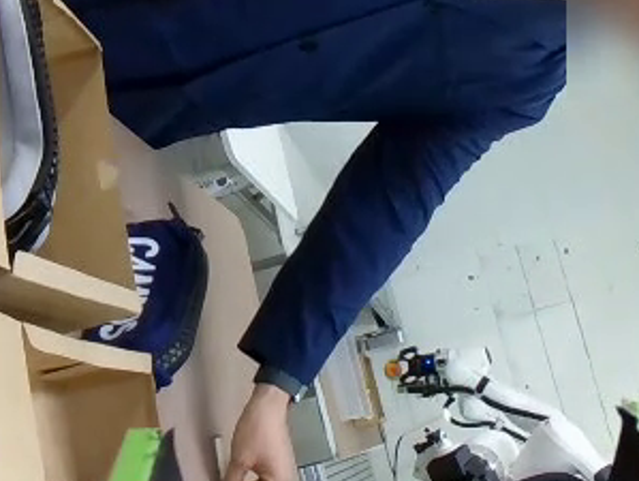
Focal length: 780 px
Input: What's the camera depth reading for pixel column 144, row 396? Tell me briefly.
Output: 0.57 m.
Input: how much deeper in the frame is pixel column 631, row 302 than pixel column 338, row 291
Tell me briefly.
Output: My estimate is 2.38 m.
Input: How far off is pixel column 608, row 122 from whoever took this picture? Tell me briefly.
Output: 3.56 m, roughly.
